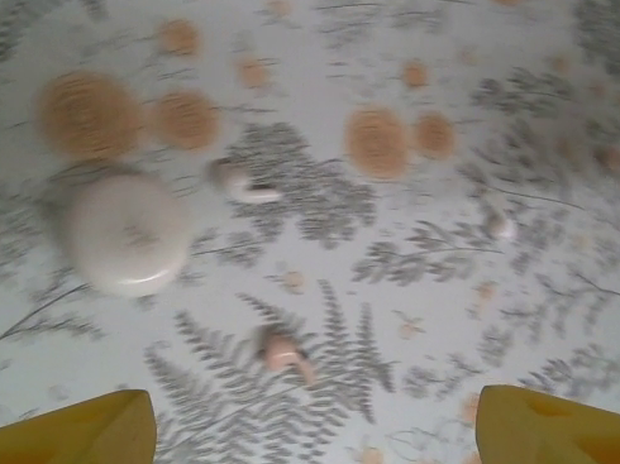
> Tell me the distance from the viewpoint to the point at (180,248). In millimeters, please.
200
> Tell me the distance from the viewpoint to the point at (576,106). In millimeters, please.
362
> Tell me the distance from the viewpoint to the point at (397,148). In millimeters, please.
281
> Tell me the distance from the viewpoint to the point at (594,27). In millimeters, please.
384
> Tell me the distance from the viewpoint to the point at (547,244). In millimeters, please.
329
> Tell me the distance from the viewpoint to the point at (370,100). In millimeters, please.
276
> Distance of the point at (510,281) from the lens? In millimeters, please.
309
